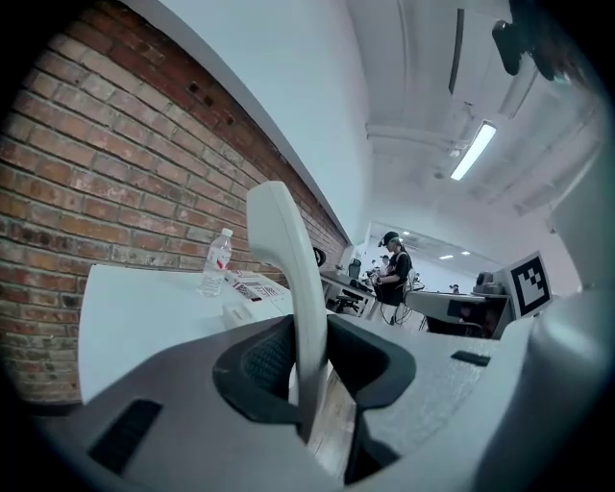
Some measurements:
Estimate the camera's range to the spot at pixel (431, 211). [m] Just the number.
=> 2.535
Find a white handset. Give the pixel, then the depth in m.
=> (287, 258), 0.087 m
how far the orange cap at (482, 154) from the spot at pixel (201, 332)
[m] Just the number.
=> not found
